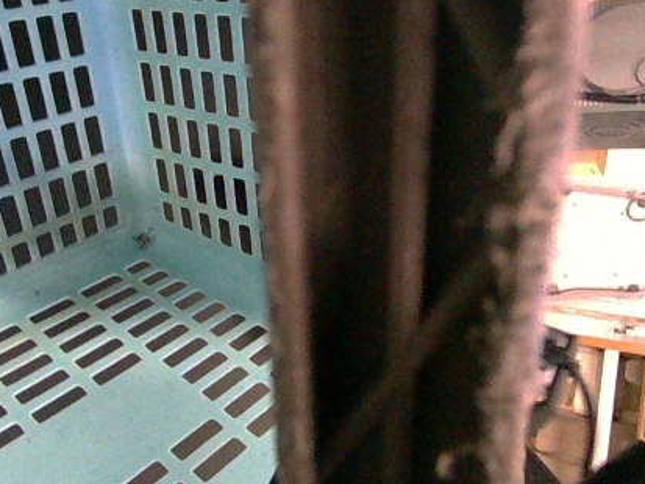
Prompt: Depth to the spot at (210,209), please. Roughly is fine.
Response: 32 cm

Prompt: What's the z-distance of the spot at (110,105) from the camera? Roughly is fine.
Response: 33 cm

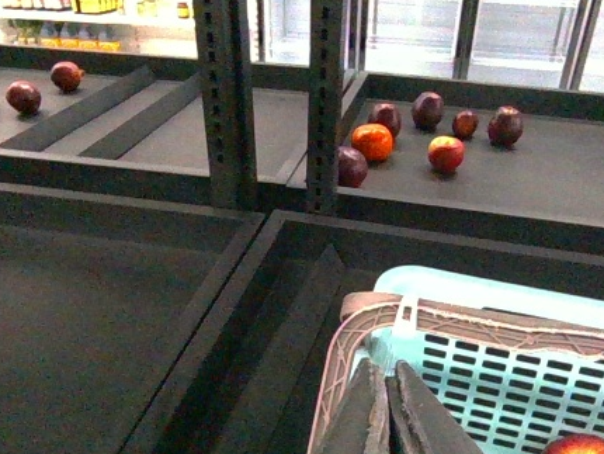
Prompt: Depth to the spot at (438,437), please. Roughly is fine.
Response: 7 cm

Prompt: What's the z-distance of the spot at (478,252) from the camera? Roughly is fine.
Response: 78 cm

